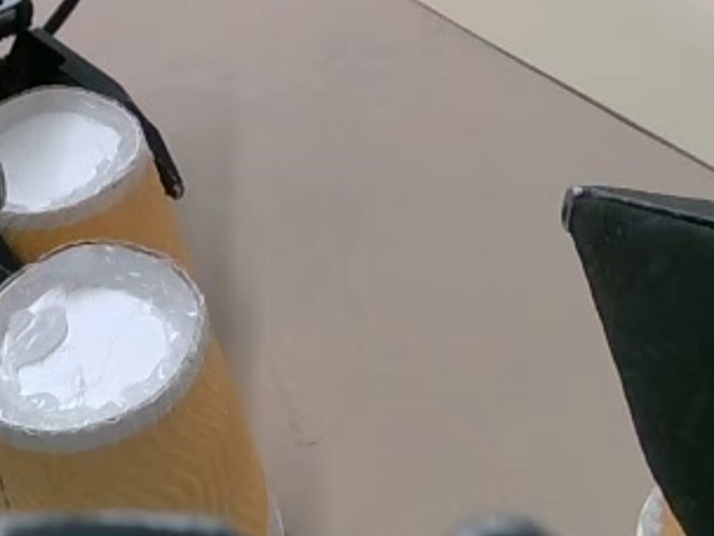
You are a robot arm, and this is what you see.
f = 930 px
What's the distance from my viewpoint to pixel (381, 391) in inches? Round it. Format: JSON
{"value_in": 12}
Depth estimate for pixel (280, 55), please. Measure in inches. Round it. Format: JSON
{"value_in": 18}
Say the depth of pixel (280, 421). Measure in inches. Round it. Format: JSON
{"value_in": 11}
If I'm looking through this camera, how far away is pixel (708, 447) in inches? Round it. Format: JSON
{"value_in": 3}
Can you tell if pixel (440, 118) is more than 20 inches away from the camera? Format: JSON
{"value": false}
